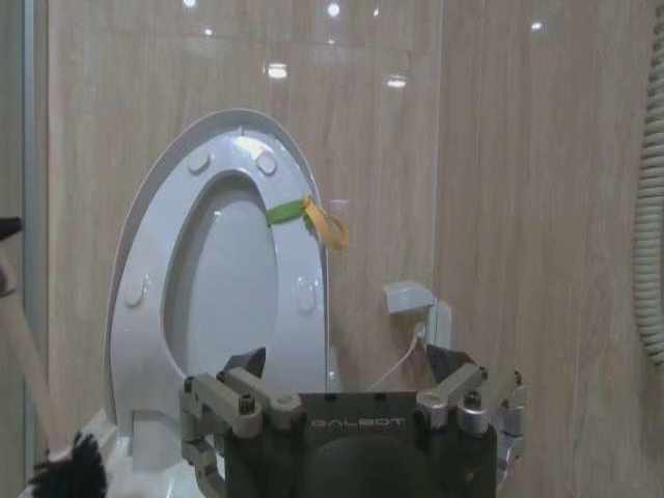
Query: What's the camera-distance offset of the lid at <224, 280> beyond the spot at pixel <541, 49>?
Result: Approx. 16.9 cm.
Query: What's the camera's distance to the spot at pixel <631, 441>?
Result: Approx. 31.9 cm.
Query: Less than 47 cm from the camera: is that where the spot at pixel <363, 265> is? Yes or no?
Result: No.
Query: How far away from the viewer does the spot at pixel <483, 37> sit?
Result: Approx. 66.7 cm.
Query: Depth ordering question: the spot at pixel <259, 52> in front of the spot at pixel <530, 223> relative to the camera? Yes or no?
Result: No.
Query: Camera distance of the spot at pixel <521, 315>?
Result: Approx. 50.9 cm.
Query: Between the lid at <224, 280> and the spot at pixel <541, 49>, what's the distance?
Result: Approx. 59.6 cm.
